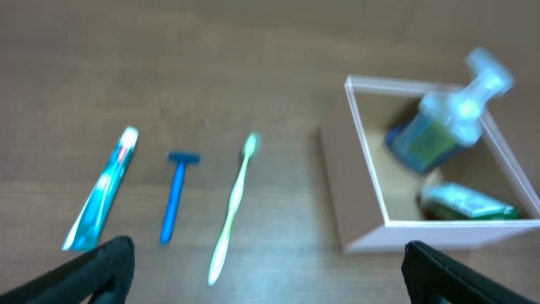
### my fingertips and the bottle located at (443, 131), less than 20 centimetres apart? True or false?
False.

### From the wrist camera view, is the toothbrush located at (251, 143) on the gripper's left side? True or false?
True.

### How much approach distance remains between the fingertips and the toothbrush located at (251, 143)? (in centimetres) Just the number.
26.4

